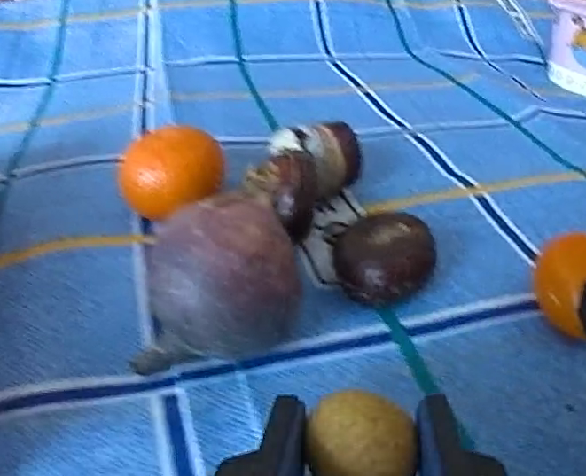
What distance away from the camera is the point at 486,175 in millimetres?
272

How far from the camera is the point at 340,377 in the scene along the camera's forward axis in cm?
15.9

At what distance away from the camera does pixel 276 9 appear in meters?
0.46

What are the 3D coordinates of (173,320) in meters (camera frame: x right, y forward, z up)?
(-0.033, 0.146, -0.022)

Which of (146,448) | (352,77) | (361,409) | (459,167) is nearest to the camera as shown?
(361,409)

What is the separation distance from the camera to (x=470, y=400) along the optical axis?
0.15 metres

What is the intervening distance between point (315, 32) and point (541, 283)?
0.35 m

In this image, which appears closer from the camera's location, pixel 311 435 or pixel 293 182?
pixel 311 435

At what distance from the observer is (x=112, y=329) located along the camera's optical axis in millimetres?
174

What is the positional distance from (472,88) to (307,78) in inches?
4.95

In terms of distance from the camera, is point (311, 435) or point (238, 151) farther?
point (238, 151)

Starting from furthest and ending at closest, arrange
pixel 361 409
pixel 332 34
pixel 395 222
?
pixel 332 34 → pixel 395 222 → pixel 361 409

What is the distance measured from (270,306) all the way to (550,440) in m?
0.09

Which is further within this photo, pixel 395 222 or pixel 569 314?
pixel 395 222

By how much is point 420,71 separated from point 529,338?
30.3 cm

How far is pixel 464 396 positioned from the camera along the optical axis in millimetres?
154

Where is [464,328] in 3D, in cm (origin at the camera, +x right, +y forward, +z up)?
(5.9, 17.8, -3.1)

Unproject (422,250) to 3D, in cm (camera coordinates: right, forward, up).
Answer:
(4.4, 18.3, -0.4)

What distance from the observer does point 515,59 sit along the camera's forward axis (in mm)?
489

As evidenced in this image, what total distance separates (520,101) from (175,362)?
0.31 metres

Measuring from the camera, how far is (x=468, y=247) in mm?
220

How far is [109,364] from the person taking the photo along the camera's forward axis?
161 mm

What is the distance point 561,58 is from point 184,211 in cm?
43.3
